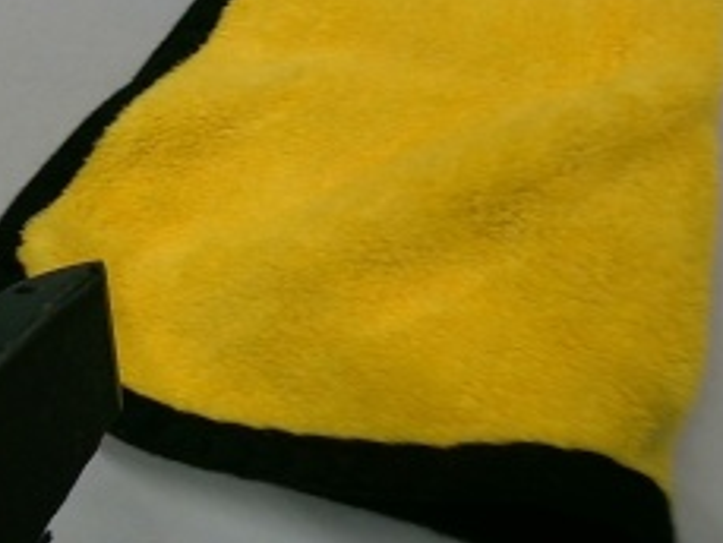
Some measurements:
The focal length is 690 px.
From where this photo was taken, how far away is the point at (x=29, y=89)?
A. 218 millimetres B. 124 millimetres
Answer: A. 218 millimetres
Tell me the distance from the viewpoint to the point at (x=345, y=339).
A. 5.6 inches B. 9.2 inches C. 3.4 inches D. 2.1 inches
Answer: A. 5.6 inches
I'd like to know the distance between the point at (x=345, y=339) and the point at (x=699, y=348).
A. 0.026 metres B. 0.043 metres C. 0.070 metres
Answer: C. 0.070 metres
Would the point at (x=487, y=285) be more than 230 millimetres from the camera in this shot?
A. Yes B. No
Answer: B. No
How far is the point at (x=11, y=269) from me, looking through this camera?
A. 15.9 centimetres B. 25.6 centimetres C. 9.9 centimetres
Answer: A. 15.9 centimetres
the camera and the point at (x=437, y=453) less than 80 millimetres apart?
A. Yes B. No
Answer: B. No
